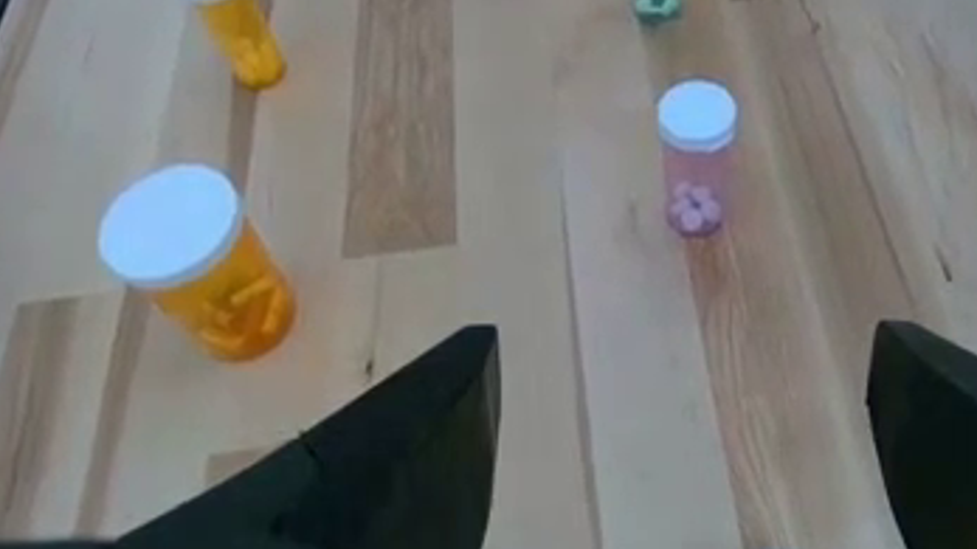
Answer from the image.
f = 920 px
Prompt: What would the small medicine bottle near (181,249) measure tip to tip?
a: 2.9 inches
b: 1.0 inches
c: 1.7 inches
Response: a: 2.9 inches

Prompt: i wonder if the small medicine bottle near (181,249) is wider than 0.8 inches
a: Yes
b: No
Response: a: Yes

Prompt: Measure how far the small medicine bottle near (181,249) and the pink bottle near (699,116) are from each other.
a: 4.2 inches
b: 11.3 inches
c: 18.5 inches
d: 6.8 inches
Response: d: 6.8 inches

Prompt: What's the depth of the pink bottle near (699,116) in this frame?
a: 44.3 inches
b: 12.2 inches
c: 6.4 inches
d: 23.3 inches
Response: b: 12.2 inches

